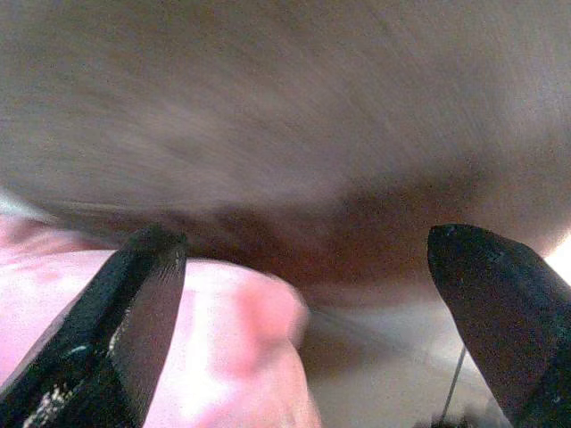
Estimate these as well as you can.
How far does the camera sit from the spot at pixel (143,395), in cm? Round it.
The camera is 7 centimetres from the spot at pixel (143,395).
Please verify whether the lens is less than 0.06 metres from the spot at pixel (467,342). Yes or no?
No
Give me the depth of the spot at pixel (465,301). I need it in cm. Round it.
9 centimetres.
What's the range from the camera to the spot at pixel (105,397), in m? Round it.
The spot at pixel (105,397) sits about 0.06 metres away.
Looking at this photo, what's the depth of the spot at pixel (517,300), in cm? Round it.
Its depth is about 7 centimetres.
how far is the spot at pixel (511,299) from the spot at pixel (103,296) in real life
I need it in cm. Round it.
They're about 8 centimetres apart.
